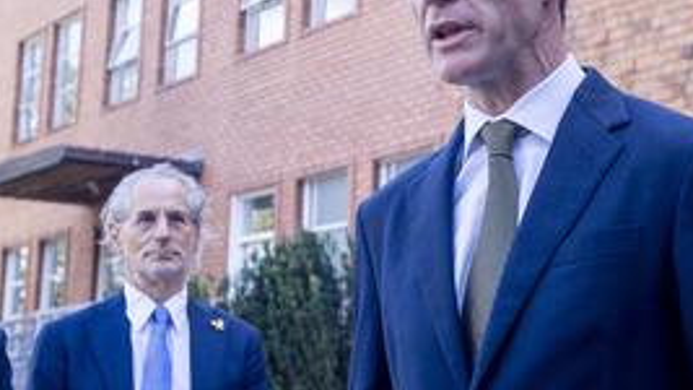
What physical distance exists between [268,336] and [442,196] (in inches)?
302

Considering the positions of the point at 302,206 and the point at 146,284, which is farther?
the point at 302,206

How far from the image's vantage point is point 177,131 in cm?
1838

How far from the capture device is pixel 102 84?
20.7m

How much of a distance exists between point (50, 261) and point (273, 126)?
23.0ft

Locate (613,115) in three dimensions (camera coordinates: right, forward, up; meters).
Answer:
(0.40, 2.09, 0.12)

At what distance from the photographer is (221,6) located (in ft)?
57.7

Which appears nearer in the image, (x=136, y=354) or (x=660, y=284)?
(x=660, y=284)

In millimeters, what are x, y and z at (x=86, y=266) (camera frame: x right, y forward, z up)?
(-3577, 20504, -979)

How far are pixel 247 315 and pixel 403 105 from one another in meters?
4.31

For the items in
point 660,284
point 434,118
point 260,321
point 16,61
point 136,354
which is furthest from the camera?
point 16,61

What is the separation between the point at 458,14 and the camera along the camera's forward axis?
213 cm

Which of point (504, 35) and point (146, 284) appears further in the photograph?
point (146, 284)

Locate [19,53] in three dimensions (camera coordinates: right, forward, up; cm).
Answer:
(-530, 2401, 233)

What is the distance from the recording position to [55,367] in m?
4.48

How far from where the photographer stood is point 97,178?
1904cm

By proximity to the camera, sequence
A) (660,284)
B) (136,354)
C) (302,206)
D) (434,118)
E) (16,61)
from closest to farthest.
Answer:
(660,284), (136,354), (434,118), (302,206), (16,61)

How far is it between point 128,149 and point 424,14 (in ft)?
58.3

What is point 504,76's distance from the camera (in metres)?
2.16

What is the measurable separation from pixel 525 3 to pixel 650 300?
0.50 metres

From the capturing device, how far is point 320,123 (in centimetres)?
1529

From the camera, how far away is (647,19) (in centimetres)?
928

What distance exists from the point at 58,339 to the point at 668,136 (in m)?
2.91
